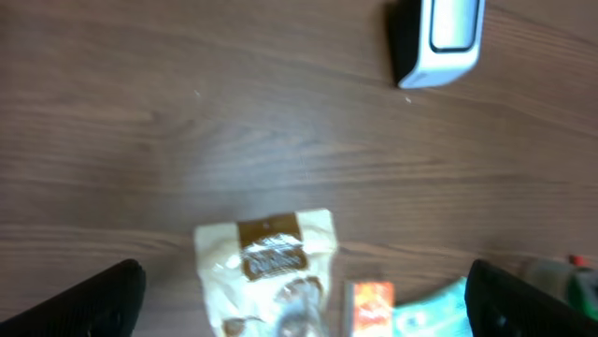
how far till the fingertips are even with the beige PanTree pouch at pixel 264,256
17.3 centimetres from the fingertips.
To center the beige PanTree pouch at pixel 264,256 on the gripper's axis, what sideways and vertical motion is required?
It's 3.7 centimetres left and 14.9 centimetres down.
